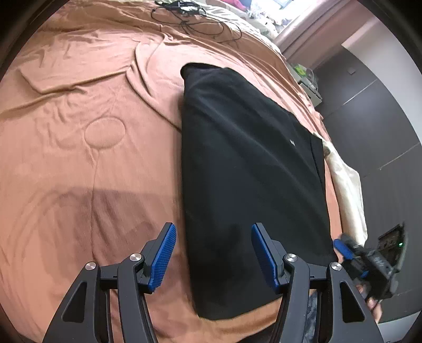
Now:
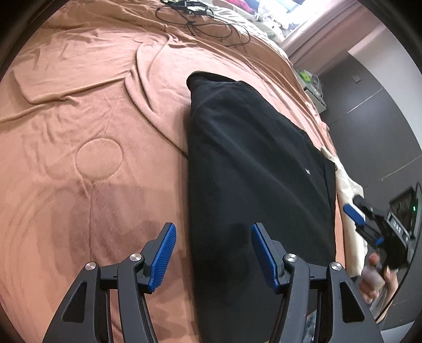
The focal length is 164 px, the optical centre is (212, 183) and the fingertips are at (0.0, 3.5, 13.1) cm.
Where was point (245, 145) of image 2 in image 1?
[230, 117]
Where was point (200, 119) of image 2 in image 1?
[191, 98]
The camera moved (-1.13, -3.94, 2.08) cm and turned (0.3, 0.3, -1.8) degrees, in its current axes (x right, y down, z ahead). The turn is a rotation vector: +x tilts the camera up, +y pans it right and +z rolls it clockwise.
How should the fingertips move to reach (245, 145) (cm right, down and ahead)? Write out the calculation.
Match in image 1: (230, 117)
Lens distortion: too large to triangulate
Depth by eye: about 16.7 cm
Right of the camera: about 3.5 cm
Down from the camera: about -4.0 cm
From the fingertips = (right, down, depth) - fingertips = (3.5, -4.0, 16.7) - (0.0, 3.5, 13.1) = (3.5, -7.5, 3.6) cm
Would the fingertips close on that exact spot? no
